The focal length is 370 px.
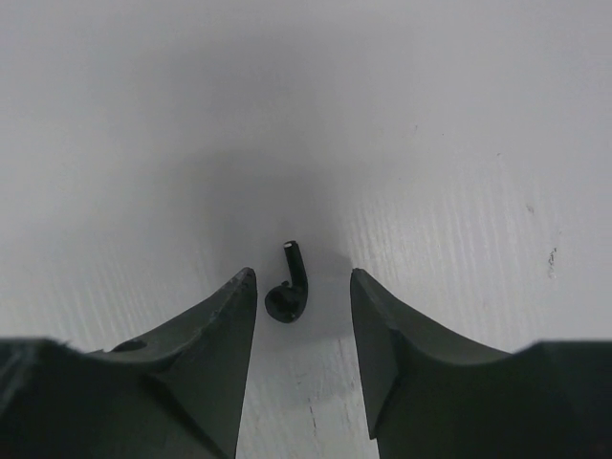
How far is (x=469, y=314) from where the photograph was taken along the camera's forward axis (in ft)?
0.531

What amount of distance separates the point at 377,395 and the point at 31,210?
14.6 centimetres

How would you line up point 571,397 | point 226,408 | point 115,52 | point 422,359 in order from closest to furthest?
point 571,397 < point 422,359 < point 226,408 < point 115,52

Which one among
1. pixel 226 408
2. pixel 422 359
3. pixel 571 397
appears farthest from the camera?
pixel 226 408

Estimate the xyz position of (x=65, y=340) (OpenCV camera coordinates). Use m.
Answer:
(-0.100, 0.045, 0.153)

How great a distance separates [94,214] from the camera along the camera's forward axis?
148 mm

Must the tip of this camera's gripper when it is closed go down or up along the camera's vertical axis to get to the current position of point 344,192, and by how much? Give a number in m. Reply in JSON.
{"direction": "up", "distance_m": 0.034}

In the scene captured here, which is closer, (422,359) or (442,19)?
(422,359)

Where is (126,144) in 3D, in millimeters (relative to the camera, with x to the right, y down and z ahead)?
(-71, -34, 146)

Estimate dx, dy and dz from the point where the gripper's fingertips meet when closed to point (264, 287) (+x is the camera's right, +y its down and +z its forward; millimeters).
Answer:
(-16, 5, 6)

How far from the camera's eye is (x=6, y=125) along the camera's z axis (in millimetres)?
142

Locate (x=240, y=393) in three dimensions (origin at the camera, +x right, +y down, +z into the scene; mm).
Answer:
(-20, 49, 112)

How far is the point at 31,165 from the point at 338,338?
142mm

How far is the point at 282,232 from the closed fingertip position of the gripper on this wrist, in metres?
0.020

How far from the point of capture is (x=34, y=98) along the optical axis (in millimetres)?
142

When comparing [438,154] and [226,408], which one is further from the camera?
[438,154]

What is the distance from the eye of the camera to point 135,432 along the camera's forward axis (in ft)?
0.168

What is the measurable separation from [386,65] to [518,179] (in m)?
0.073

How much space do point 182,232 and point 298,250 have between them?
4.8 centimetres

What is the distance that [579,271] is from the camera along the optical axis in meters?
0.163

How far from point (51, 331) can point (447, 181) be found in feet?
0.576

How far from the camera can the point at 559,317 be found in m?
0.164

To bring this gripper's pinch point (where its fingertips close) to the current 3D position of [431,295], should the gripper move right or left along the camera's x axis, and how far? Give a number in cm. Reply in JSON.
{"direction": "right", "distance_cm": 5.5}

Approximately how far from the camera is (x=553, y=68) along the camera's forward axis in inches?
6.00

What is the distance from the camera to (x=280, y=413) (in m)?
0.162

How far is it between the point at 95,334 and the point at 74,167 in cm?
6.8
